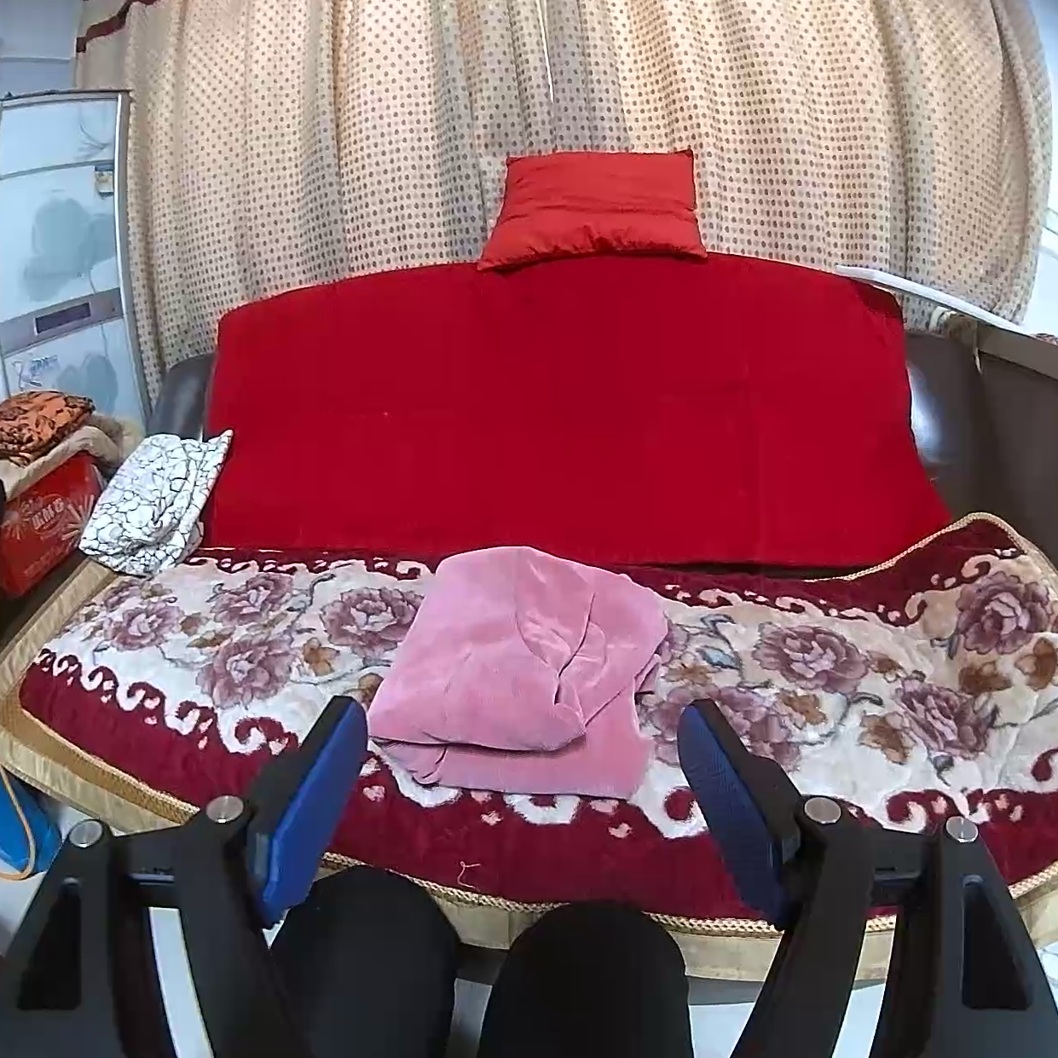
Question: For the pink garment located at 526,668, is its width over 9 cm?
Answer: yes

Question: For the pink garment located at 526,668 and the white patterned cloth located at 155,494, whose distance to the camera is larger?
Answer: white patterned cloth

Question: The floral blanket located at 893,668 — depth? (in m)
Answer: 0.481

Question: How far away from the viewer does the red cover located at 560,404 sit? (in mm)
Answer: 804

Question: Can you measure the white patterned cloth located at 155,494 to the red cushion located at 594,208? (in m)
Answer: 0.998

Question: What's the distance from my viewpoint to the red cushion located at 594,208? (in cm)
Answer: 80.9

